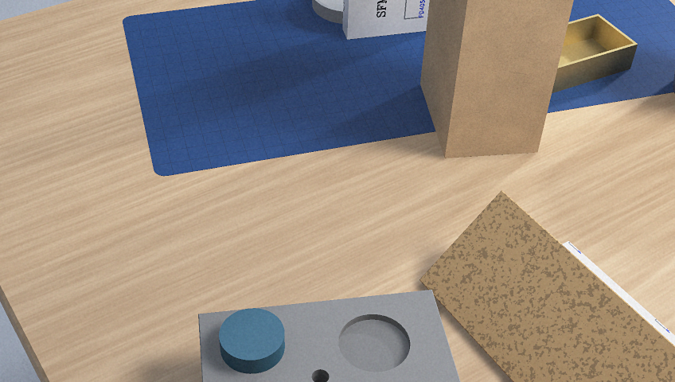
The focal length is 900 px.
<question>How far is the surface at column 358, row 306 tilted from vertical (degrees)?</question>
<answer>Approximately 90°.</answer>
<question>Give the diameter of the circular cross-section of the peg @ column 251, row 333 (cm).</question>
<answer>Approximately 3.4 cm.</answer>
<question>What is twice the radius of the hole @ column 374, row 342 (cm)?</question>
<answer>Approximately 3.8 cm.</answer>
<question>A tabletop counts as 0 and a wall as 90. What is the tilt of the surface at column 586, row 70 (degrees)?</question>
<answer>Approximately 90°.</answer>
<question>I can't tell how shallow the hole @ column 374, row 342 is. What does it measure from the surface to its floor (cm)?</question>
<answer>Approximately 0.5 cm.</answer>
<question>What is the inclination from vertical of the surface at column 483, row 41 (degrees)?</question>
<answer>Approximately 0°.</answer>
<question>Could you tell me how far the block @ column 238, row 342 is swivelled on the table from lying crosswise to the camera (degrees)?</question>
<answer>Approximately 9°.</answer>
